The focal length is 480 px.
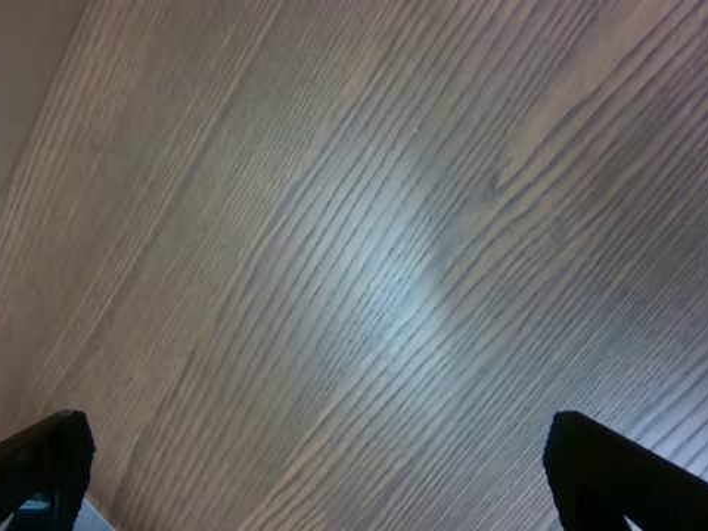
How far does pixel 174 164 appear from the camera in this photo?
0.39 metres

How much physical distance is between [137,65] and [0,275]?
0.827 feet

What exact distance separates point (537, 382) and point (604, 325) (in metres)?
0.06

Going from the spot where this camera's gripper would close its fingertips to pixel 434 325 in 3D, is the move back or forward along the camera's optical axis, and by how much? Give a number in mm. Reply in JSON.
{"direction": "forward", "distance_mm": 255}

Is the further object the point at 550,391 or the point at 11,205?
the point at 11,205

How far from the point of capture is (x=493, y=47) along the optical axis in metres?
0.33

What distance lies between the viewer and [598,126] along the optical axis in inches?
12.43

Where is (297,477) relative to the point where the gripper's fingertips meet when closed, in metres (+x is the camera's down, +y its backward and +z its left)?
(0.137, -0.290, 0.038)

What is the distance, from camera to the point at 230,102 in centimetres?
37.3

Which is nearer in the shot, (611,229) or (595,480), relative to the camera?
(595,480)

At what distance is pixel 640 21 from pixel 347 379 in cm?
30.4

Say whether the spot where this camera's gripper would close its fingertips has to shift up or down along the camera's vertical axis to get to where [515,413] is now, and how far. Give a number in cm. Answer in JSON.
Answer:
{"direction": "down", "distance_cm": 6.8}

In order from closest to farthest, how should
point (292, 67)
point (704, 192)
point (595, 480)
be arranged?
point (595, 480) < point (704, 192) < point (292, 67)

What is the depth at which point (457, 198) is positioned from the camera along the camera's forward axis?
339mm

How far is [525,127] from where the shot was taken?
32.5 cm

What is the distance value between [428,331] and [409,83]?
0.578ft

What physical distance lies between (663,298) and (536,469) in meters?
0.14

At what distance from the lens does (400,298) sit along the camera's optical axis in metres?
0.35

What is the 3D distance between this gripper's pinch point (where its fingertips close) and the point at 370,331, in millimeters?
267

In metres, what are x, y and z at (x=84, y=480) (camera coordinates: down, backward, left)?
(0.043, -0.091, 0.054)

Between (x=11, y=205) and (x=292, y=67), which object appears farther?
(x=11, y=205)

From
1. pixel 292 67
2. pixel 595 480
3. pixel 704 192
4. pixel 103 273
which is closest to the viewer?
pixel 595 480

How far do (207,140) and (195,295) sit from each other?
129mm

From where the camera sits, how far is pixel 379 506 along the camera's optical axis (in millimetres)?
369

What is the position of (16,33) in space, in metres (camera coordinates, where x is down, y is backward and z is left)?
(-0.190, -0.363, 0.274)

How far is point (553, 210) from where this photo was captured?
32.5 cm

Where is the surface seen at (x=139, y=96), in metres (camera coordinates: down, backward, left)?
(-0.144, -0.392, 0.183)
